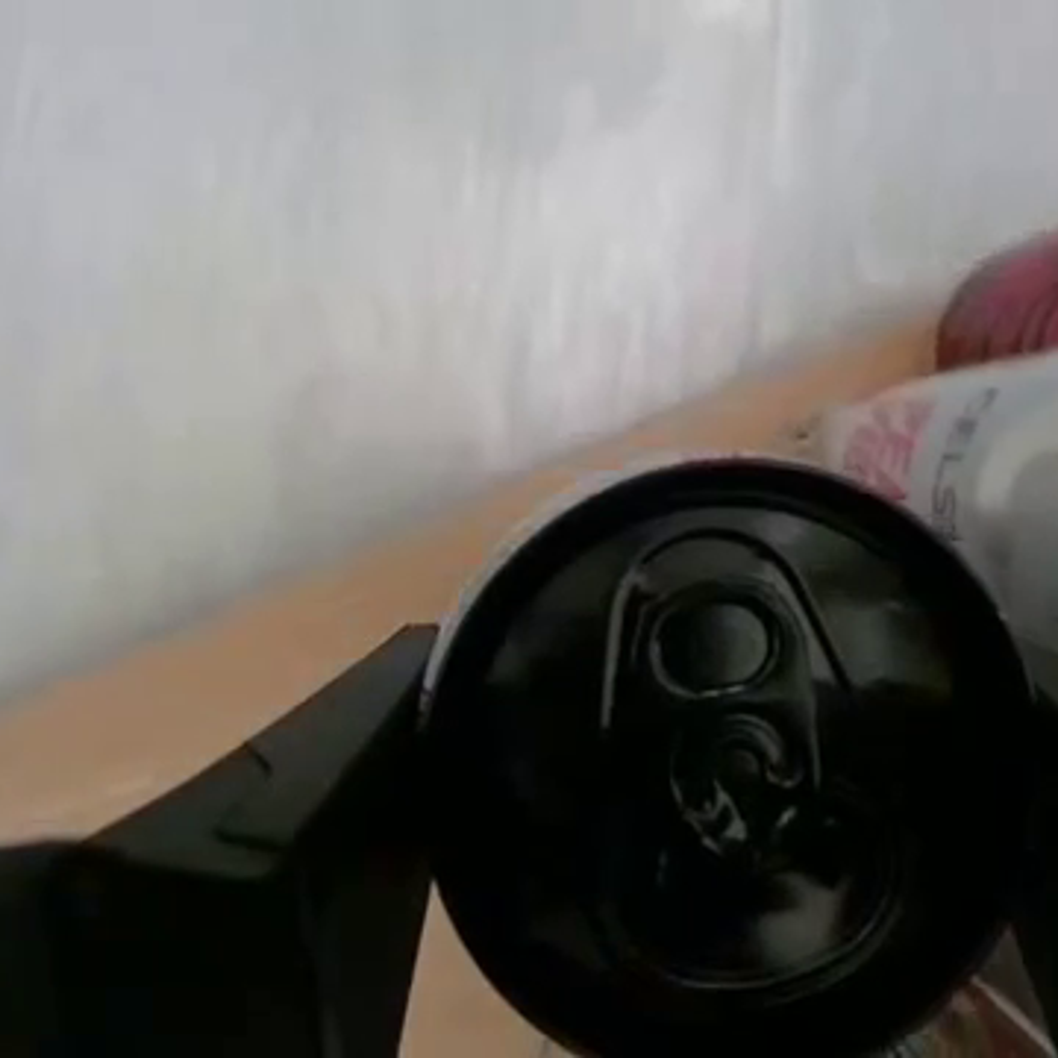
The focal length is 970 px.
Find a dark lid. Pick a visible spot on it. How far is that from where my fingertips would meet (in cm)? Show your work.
Where the fingertips would meet: at (709, 694), depth ≈ 10.9 cm
Dark lid: at (730, 706), depth ≈ 9.0 cm
Forward = object depth - fingertip depth = 9.0 - 10.9 = -1.9 cm
Right of the fingertips ≈ 0.0 cm
Down from the fingertips ≈ -0.2 cm
Straight-line distance = sqrt(forward^2 + right^2 + down^2) = sqrt((-1.9)^2 + 0.0^2 + (-0.2)^2) = 1.9 cm
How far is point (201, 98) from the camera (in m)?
0.275
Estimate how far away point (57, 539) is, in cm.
27.1
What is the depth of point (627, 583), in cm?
9.0
